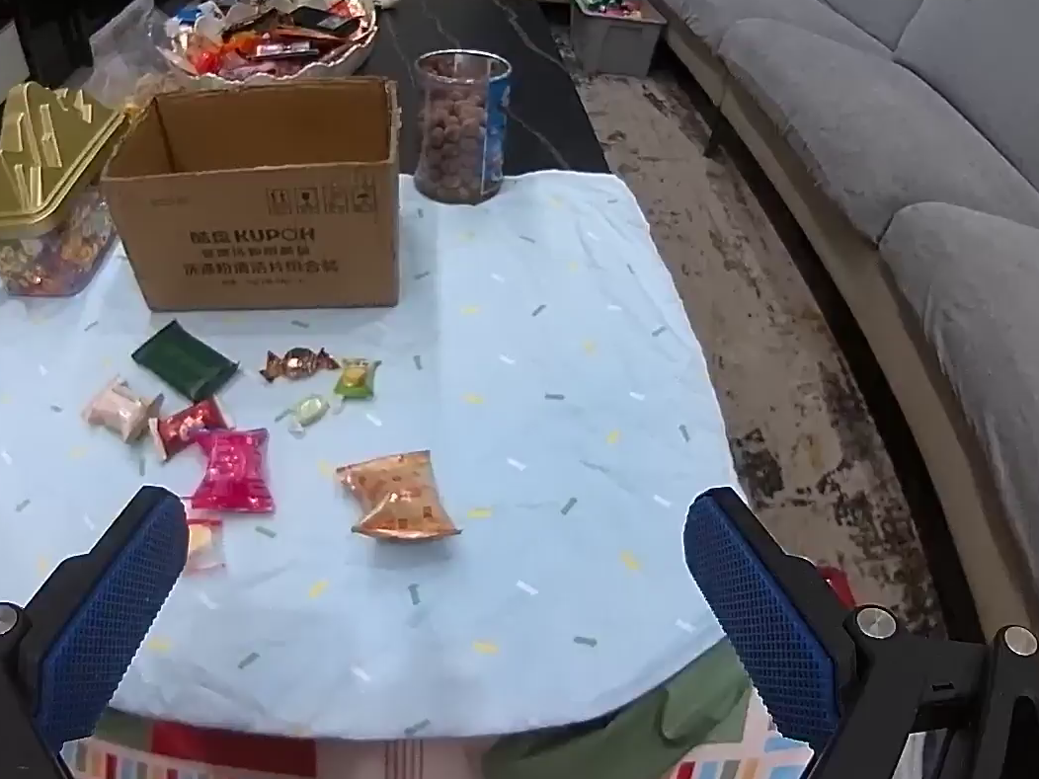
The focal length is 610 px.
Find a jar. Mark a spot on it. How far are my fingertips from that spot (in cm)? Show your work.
Where the fingertips would meet: pixel (441, 477), depth: about 12.9 cm
Jar: pixel (463, 86), depth: about 54.9 cm
Ahead = object depth - fingertip depth = 54.9 - 12.9 = 42.0 cm
Right of the fingertips: about 2.4 cm
Down from the fingertips: about -24.7 cm
Total distance = sqrt(ahead^2 + right^2 + down^2) = sqrt(42.0^2 + 2.4^2 + (-24.7)^2) = 48.8 cm
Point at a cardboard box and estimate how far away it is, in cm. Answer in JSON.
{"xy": [266, 194], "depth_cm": 43.4}
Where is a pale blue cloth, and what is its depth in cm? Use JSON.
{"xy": [539, 353], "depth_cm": 49.9}
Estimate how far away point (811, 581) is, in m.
0.075
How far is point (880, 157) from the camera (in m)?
0.780
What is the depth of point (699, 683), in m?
0.295
